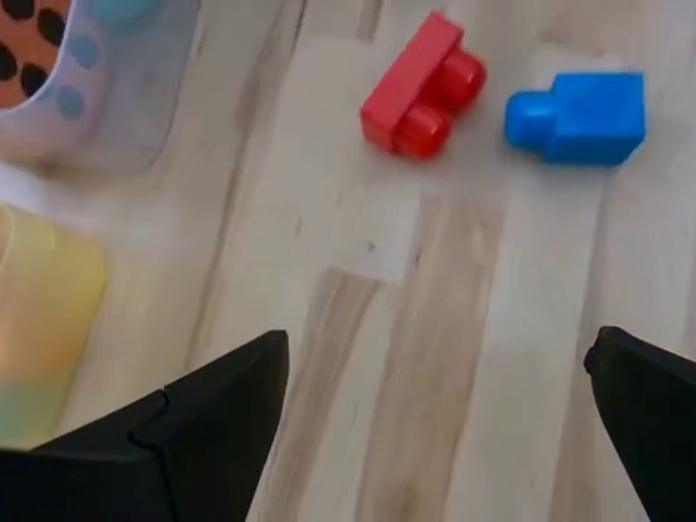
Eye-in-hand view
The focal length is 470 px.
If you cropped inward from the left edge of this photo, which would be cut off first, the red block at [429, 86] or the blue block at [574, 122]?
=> the red block
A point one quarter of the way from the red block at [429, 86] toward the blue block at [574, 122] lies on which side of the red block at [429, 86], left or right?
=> right
